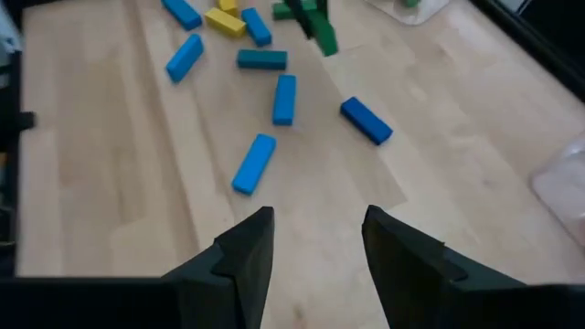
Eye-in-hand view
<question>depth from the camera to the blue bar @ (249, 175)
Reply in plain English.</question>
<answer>The depth of the blue bar @ (249, 175) is 34.3 cm.</answer>
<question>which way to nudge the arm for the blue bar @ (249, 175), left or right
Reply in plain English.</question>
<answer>For alignment with the blue bar @ (249, 175), the direction of travel is left.</answer>
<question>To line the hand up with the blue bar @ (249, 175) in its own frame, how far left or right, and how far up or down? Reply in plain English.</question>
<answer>To center the blue bar @ (249, 175) on the tool axis, the gripper moves 6.2 cm left and 7.4 cm down.</answer>
